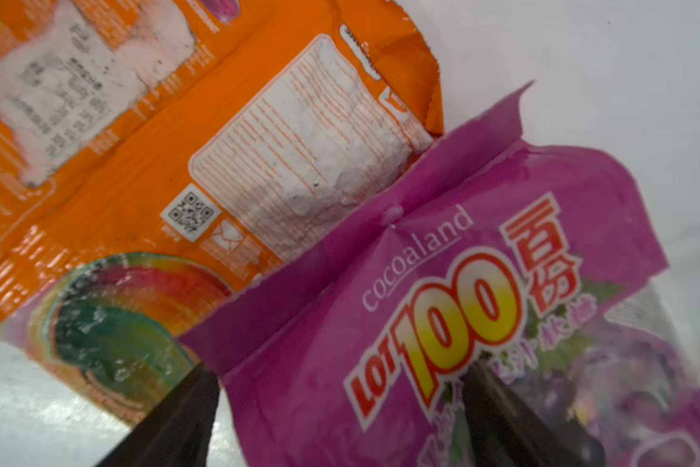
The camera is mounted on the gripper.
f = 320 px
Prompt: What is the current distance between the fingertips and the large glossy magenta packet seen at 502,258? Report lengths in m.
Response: 0.06 meters

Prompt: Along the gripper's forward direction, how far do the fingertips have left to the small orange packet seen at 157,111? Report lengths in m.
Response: 0.03 meters

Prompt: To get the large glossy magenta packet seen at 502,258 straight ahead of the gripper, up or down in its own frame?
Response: up

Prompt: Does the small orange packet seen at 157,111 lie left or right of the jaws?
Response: left

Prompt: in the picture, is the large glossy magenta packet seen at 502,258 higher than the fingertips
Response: yes

